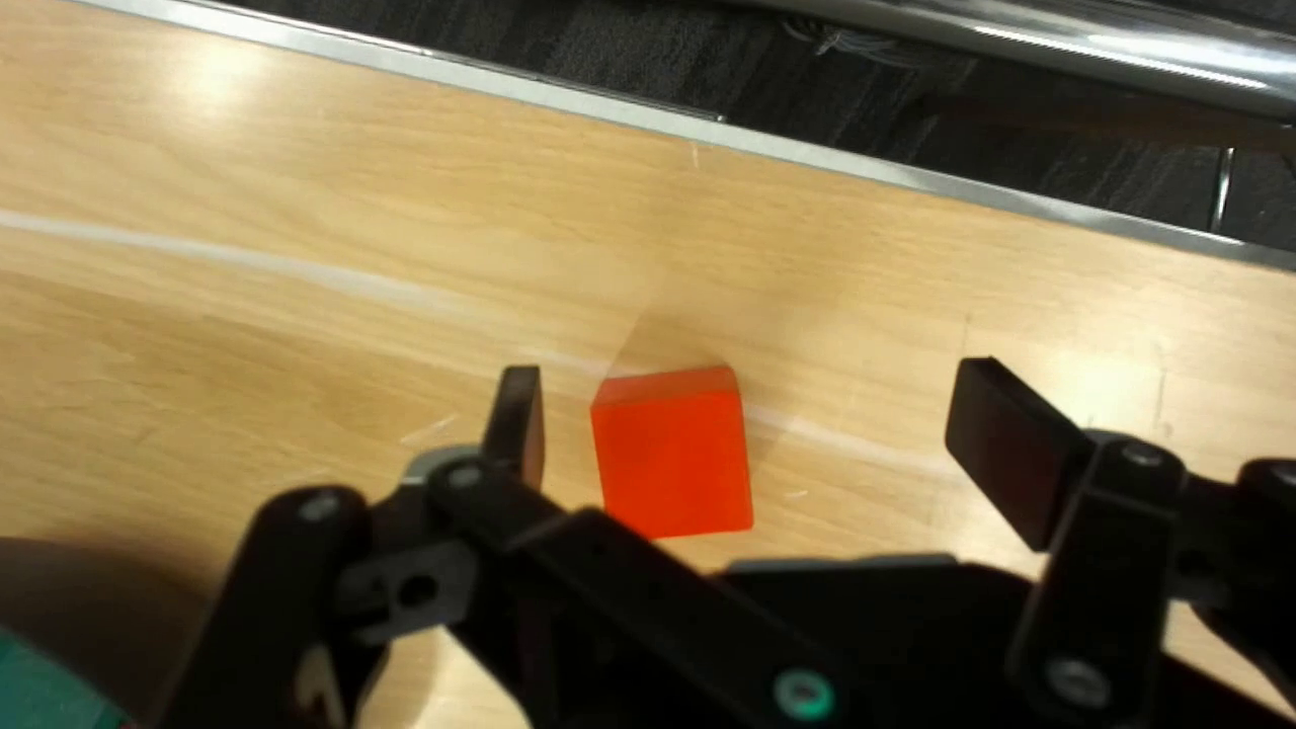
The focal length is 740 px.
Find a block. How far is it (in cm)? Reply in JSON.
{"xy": [672, 455], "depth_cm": 19.5}
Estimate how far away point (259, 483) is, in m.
0.239
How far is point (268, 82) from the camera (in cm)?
21.9
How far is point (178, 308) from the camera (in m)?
0.233
